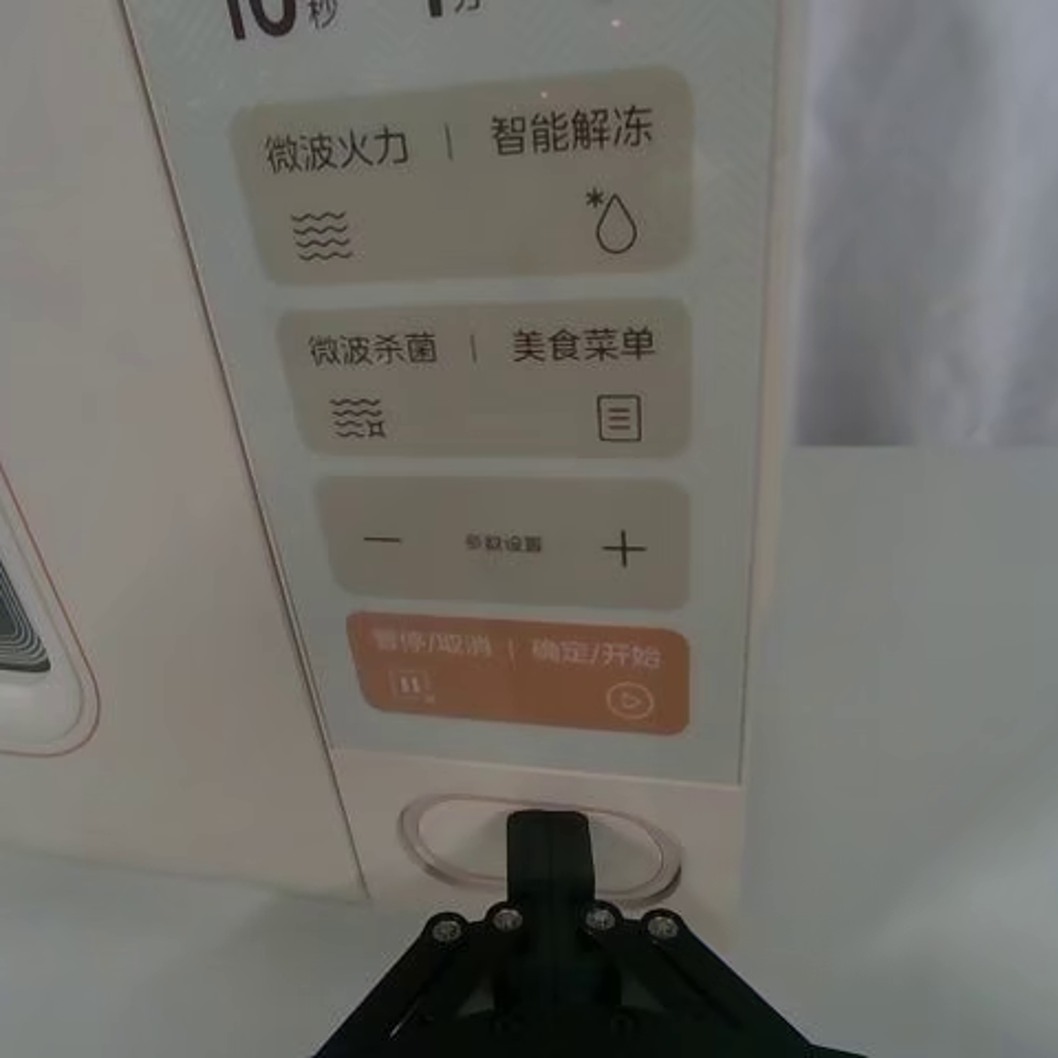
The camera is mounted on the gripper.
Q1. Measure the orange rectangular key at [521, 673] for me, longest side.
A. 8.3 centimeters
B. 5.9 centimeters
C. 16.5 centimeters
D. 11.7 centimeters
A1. B. 5.9 centimeters

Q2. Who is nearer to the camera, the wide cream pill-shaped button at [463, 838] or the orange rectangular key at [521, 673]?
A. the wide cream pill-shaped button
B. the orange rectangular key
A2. B. the orange rectangular key

